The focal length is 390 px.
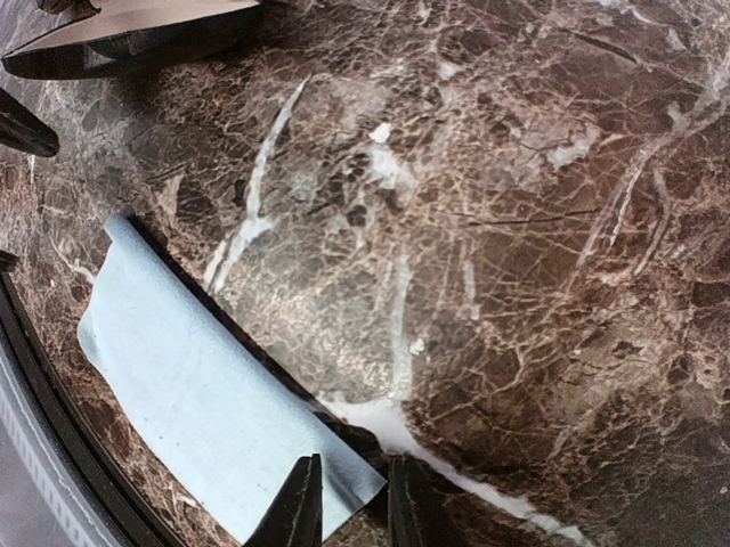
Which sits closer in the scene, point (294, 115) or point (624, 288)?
point (624, 288)

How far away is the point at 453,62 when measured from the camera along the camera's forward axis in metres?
0.090

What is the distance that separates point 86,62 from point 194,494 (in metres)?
0.148

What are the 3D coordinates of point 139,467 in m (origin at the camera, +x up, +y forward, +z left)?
(-0.085, 0.139, 0.094)

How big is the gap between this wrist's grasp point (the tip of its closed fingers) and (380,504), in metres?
0.016

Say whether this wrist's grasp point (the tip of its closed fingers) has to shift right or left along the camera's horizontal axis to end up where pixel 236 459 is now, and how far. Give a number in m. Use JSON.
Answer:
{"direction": "left", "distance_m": 0.039}

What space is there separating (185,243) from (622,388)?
0.135 metres

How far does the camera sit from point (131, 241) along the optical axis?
0.130 metres

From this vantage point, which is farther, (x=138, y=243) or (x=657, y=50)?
(x=138, y=243)

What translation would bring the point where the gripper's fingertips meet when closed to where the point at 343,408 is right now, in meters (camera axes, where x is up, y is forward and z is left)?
(0.016, 0.008, 0.003)

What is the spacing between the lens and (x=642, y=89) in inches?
2.81

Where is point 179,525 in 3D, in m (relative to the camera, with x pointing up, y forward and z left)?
(-0.107, 0.131, 0.074)

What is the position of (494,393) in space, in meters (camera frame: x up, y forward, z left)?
(-0.029, 0.087, -0.034)

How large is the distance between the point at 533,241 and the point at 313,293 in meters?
0.058

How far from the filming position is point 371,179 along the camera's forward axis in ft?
0.324

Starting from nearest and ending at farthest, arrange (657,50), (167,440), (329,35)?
(657,50) → (329,35) → (167,440)

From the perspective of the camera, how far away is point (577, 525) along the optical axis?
0.252ft

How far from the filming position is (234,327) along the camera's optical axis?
11.6 centimetres

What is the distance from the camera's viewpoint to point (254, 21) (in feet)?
0.362

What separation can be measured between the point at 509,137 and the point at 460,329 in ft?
0.158

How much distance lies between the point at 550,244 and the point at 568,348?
25 millimetres

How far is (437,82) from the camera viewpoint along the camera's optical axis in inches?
3.60

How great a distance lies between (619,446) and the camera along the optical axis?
7.4 cm

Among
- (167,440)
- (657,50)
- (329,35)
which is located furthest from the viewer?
(167,440)

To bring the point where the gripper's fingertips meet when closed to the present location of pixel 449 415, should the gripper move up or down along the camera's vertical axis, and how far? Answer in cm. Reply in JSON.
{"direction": "up", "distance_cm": 1.7}

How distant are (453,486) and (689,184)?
97 millimetres
